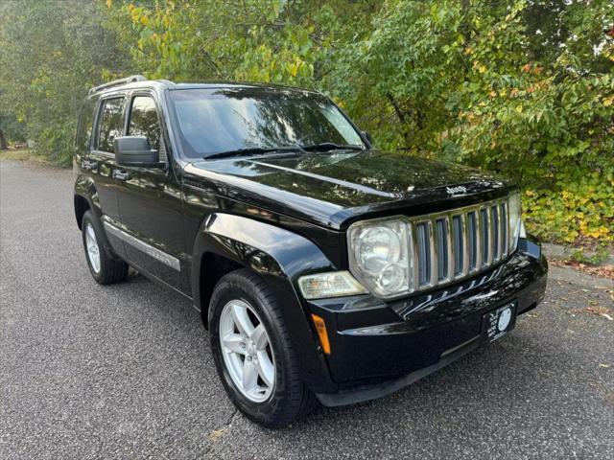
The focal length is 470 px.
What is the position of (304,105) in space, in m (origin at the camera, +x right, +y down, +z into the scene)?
(-0.02, -1.01, 3.84)

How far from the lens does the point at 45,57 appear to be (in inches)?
640

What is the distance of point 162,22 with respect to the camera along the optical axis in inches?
273

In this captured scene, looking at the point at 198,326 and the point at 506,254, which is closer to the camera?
the point at 506,254

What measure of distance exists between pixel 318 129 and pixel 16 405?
2730mm

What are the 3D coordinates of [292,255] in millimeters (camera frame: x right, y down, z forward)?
(-68, 116, 2146)

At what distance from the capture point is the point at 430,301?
2168 millimetres

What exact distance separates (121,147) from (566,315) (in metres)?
3.57

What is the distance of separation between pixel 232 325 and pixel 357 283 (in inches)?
36.2

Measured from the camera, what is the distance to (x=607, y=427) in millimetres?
2420

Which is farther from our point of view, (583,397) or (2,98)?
(2,98)

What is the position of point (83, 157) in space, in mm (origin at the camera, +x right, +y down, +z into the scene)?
(-2251, -731, 4754)

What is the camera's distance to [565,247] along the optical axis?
528 centimetres

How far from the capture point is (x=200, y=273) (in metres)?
2.82

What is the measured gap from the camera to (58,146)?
17750 mm

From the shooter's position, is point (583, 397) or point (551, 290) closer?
point (583, 397)

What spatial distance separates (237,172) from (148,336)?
168 cm

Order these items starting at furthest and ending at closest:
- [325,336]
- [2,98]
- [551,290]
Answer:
[2,98], [551,290], [325,336]

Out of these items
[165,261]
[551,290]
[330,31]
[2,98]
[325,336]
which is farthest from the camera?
[2,98]

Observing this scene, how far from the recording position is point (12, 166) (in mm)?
21234

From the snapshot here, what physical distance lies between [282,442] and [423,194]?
56.4 inches

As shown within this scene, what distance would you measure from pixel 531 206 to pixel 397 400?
13.9 ft

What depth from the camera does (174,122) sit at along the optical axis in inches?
124
